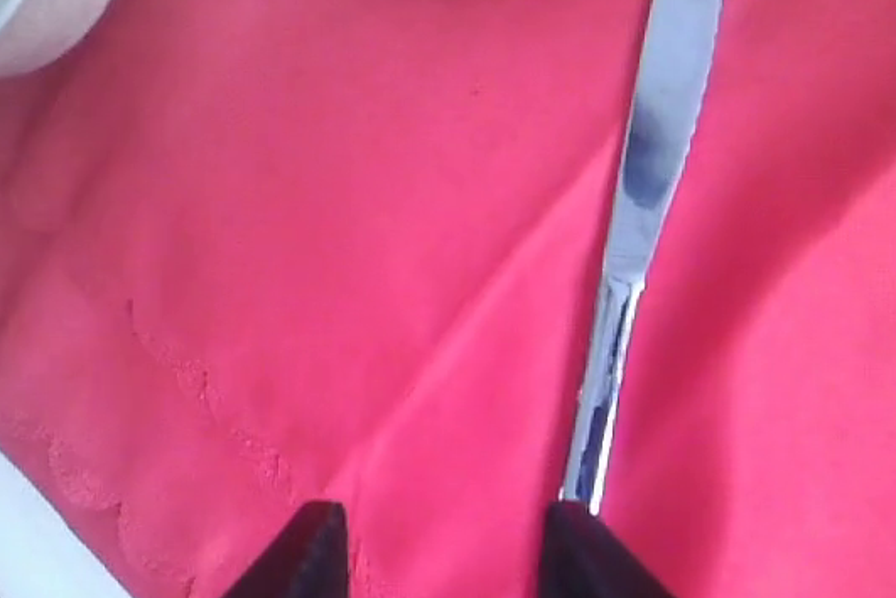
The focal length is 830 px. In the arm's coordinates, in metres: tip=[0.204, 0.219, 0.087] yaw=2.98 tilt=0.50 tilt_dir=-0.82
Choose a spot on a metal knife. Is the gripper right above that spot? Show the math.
Metal knife: pixel (685, 9)
Going straight down, the gripper lands at: (591, 445)
Offset right in the image: about 0.017 m
Offset up in the image: about 0.108 m
Image right, in the arm's axes = (cos(yaw), sin(yaw)) = (cos(2.98), sin(2.98)) = (-0.987, 0.161)
Image up, in the arm's axes = (-sin(yaw), cos(yaw)) = (-0.161, -0.987)
Move = offset right * image right + offset up * image up = 0.017 * (-0.987, 0.161) + 0.108 * (-0.161, -0.987) = (-0.034, -0.104) m
Goal = tip + move = (0.204, 0.219) + (-0.034, -0.104) = (0.170, 0.115) m
Length of the move = sqrt((-0.034)^2 + (-0.104)^2) = 0.109 m
Lined up (within 0.02 m)? 0.109 >= 0.02, so no
